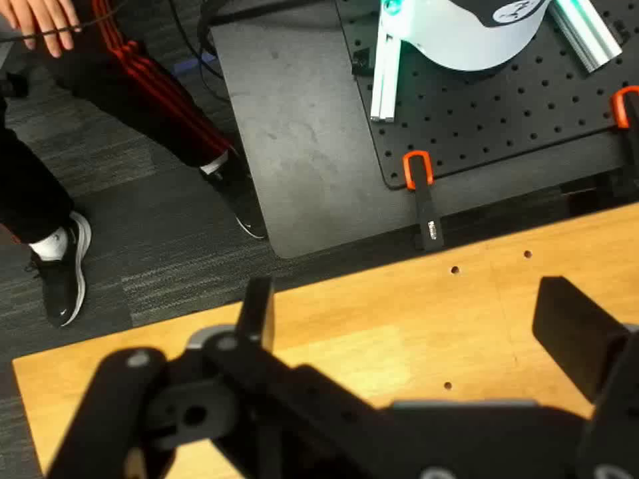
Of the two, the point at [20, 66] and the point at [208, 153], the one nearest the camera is the point at [208, 153].
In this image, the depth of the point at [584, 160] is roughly 53.3 cm.
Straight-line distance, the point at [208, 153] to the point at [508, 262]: 75.1 cm.
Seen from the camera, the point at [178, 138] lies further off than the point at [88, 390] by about 89.9 cm.
